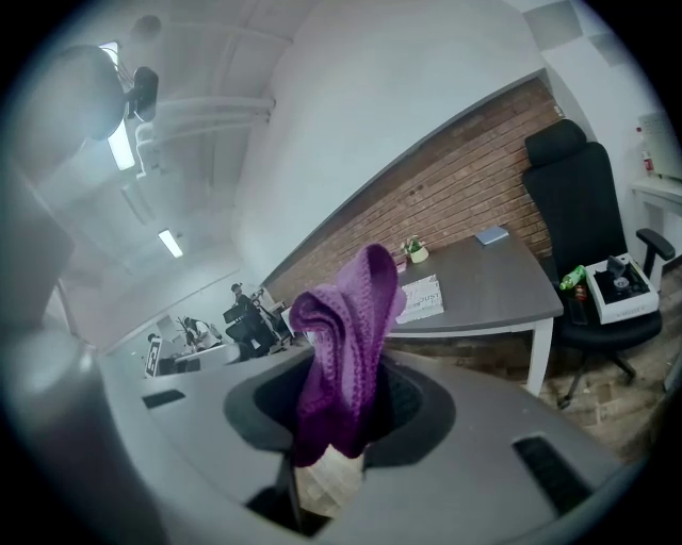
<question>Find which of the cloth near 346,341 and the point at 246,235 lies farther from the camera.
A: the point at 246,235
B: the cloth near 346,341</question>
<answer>A: the point at 246,235</answer>
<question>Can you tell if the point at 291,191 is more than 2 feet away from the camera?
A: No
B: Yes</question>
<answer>B: Yes</answer>
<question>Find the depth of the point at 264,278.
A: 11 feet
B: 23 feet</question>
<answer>A: 11 feet</answer>
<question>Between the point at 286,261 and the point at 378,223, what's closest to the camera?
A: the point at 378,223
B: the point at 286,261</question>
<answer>A: the point at 378,223</answer>
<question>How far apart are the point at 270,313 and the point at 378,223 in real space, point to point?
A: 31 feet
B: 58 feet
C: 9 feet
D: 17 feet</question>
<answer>C: 9 feet</answer>
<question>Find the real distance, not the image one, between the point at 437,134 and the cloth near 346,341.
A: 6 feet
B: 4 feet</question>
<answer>B: 4 feet</answer>
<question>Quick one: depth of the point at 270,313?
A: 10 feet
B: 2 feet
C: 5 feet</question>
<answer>A: 10 feet</answer>
